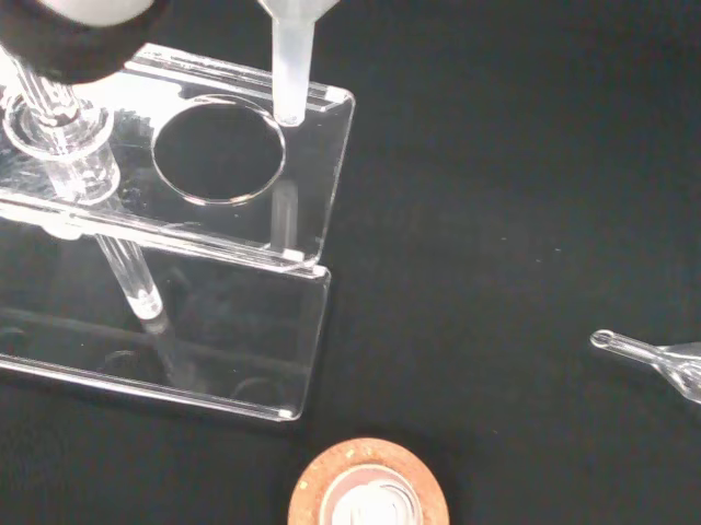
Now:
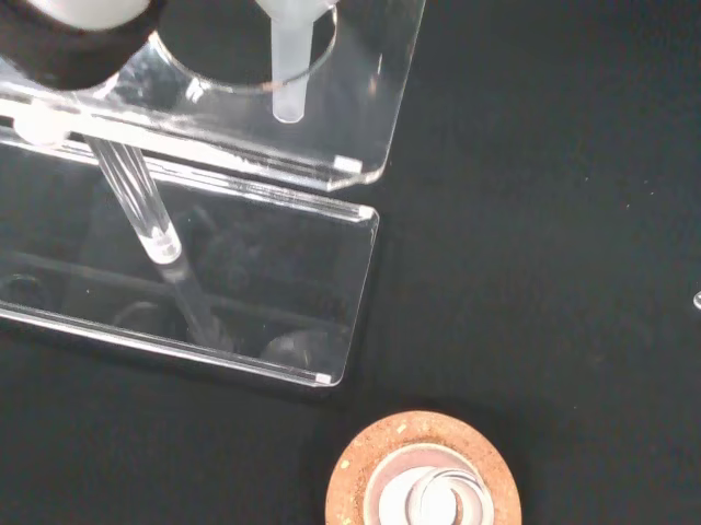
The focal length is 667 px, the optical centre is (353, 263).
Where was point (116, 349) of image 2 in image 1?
[105, 393]
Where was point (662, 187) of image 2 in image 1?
[565, 247]
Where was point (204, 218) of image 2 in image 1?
[181, 278]
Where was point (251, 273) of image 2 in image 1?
[222, 325]
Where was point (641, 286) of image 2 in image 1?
[548, 330]
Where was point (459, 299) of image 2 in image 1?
[399, 343]
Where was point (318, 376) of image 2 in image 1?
[280, 412]
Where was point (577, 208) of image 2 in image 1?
[496, 265]
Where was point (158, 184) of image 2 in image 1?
[143, 251]
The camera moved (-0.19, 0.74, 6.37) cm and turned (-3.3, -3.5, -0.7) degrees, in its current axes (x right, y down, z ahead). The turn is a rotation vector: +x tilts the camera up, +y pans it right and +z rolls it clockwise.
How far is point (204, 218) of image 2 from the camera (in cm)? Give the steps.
Match in image 1: (181, 278)
Lens distortion: small
Without the rotation = (181, 278) rotated by (3.3, 3.5, 0.7) degrees = (224, 238)
Shift in x = 224 - 204 = 20 px
Pixels from centre = 224 - 353 = -129 px
Depth = (focal length * move right - pixels from centre * move ahead) / shift = (667 * (-0.19) - (-129) * 6.37) / 20 = (-126.73 - (-821.73)) / 20 = 695 / 20 = 34.8 cm
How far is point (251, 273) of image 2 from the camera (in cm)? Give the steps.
Match in image 1: (222, 325)
Lens distortion: small
Without the rotation = (222, 325) rotated by (3.3, 3.5, 0.7) degrees = (264, 285)
Shift in x = 264 - 251 = 13 px
Pixels from centre = 264 - 353 = -89 px
Depth = (focal length * move right - pixels from centre * move ahead) / shift = (667 * (-0.19) - (-89) * 6.37) / 13 = (-126.73 - (-566.93)) / 13 = 440.2 / 13 = 33.9 cm
